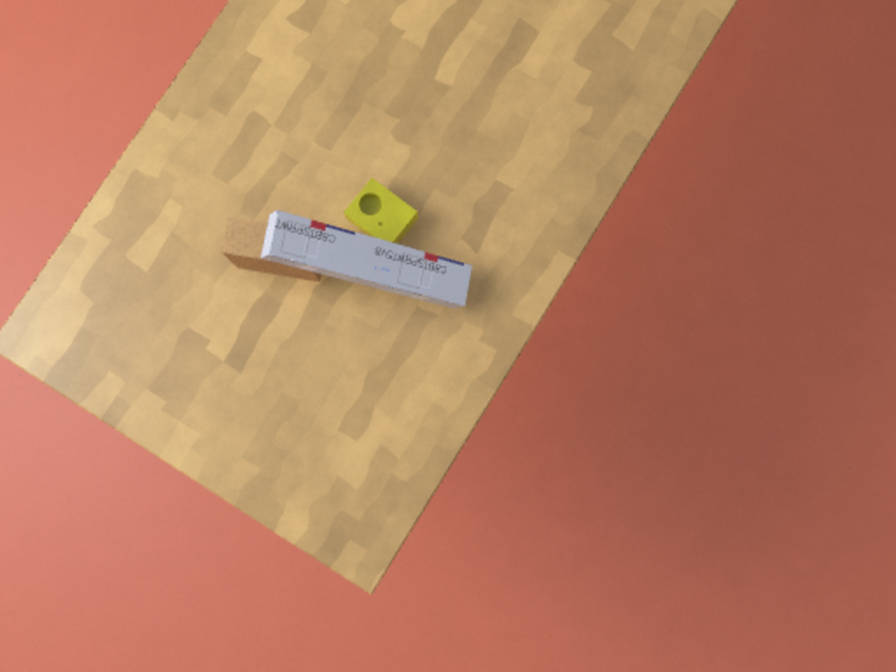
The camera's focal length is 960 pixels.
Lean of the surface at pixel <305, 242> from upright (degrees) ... 63
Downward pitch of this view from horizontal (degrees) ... 82
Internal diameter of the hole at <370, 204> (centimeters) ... 2.6
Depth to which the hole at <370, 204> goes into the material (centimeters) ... 1.7
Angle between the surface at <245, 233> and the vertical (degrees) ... 90
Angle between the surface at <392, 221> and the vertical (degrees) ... 89
